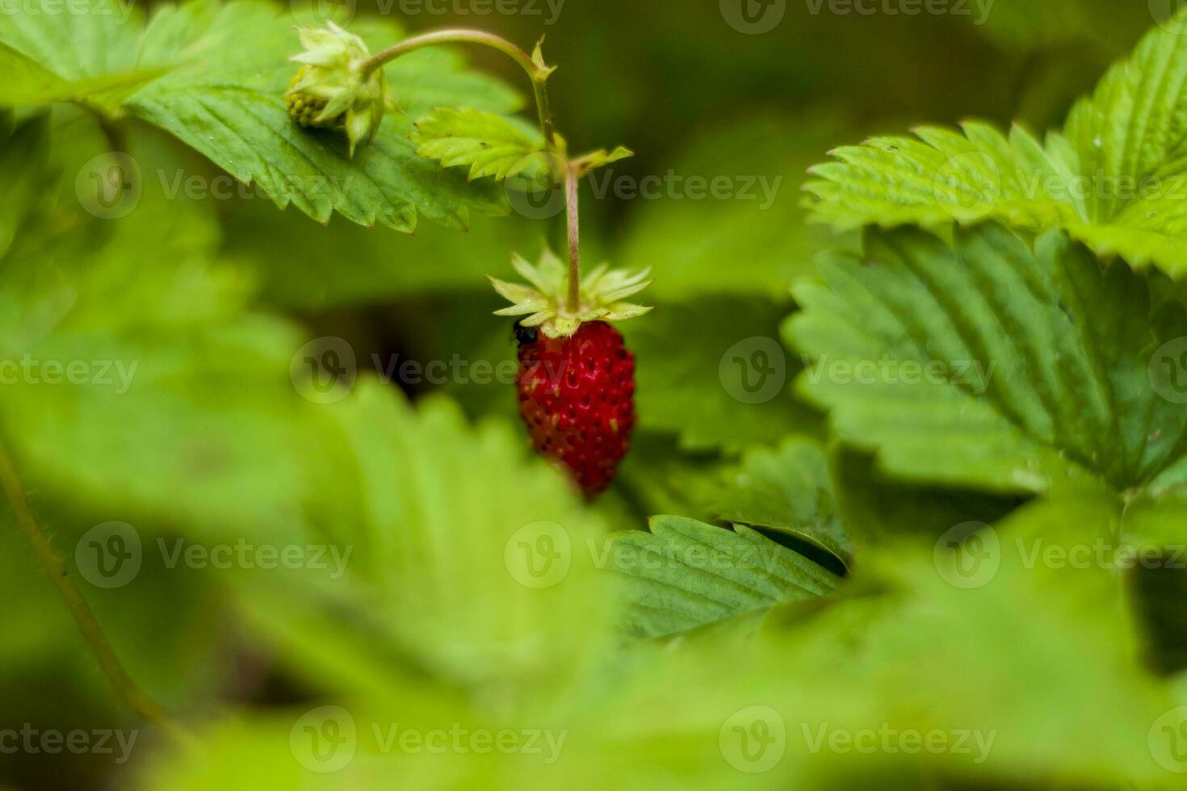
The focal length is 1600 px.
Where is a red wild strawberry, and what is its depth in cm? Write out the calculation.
Pixel: (576, 364)
Edge pixels: (547, 250), (593, 495)
Span in pixels = sqrt((593 - 547)^2 + (495 - 250)^2) = 249 px
Actual span ≈ 1.9 cm
Distance = focal length * actual span / span in pixels = 1600 * 1.9 / 249 = 12.2 cm
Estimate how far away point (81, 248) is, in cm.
12.5
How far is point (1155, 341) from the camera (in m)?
0.110
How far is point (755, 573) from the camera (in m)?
0.111
